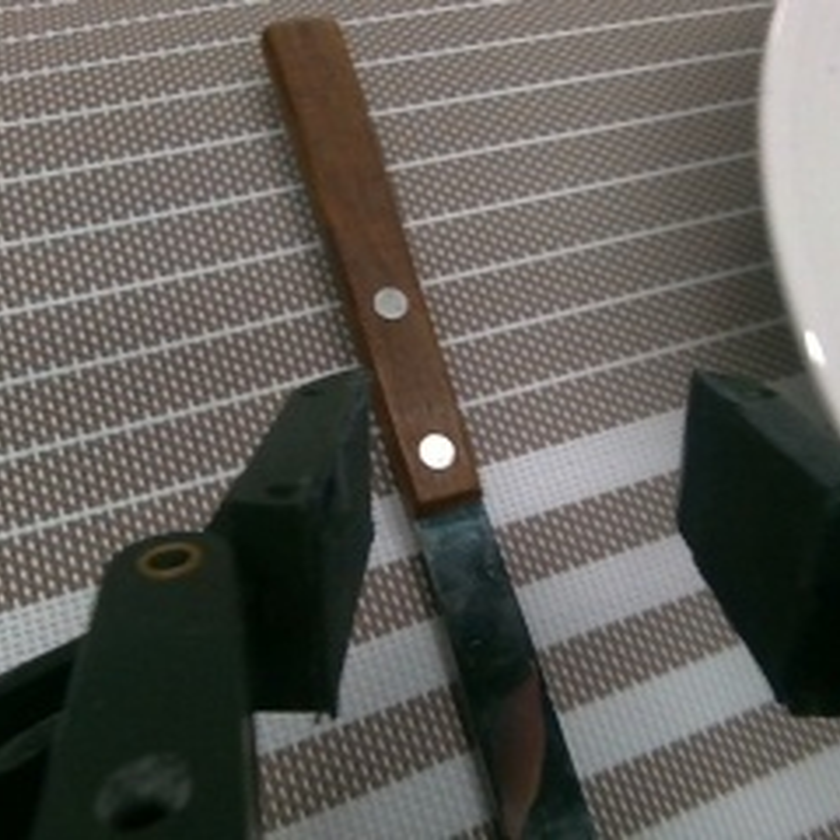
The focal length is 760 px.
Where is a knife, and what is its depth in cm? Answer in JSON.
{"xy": [509, 719], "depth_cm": 12.8}
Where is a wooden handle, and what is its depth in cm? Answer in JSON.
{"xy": [309, 61], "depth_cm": 14.5}
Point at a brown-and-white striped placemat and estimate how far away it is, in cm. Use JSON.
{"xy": [103, 271], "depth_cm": 14.0}
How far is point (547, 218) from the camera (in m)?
0.16
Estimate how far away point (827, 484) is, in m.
0.08
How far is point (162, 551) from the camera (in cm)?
7.2
